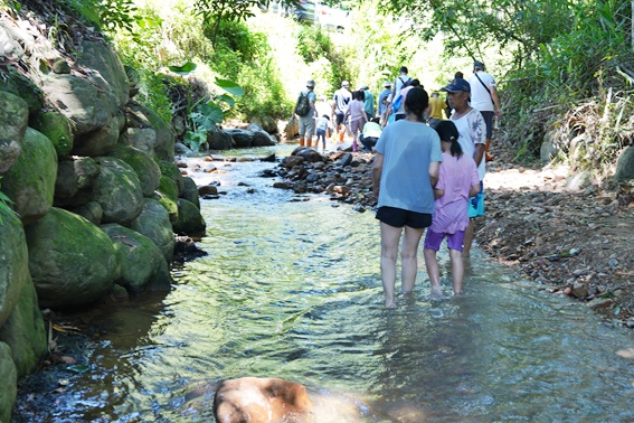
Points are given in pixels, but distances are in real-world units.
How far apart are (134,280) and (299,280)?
1657 millimetres

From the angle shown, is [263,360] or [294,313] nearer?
[263,360]

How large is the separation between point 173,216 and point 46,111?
3.09 m

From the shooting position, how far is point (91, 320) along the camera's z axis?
5922 mm

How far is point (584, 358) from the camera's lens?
4.95 meters

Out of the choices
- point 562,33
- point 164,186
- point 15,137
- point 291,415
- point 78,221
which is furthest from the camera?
point 562,33

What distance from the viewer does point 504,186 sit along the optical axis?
10.9 m

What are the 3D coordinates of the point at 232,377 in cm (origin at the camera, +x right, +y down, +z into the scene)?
(-54, 108, 489)

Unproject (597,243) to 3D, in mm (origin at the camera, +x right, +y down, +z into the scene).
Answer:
(2790, 317, 7156)

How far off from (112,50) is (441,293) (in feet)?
13.4

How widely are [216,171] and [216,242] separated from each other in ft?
21.1

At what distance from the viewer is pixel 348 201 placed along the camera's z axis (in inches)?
487

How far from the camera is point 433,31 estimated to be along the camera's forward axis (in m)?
16.4

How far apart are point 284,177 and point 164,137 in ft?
18.7

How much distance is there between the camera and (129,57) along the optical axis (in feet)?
32.0

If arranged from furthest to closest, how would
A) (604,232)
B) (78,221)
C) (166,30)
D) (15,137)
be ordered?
(166,30) → (604,232) → (78,221) → (15,137)

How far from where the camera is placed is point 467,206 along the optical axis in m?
6.46

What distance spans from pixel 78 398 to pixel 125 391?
11.0 inches

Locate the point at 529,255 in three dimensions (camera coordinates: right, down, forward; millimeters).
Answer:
(2279, 474, 7784)

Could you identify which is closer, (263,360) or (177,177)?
(263,360)

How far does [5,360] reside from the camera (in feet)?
13.3

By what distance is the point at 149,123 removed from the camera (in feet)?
28.7

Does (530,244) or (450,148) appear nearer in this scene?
(450,148)
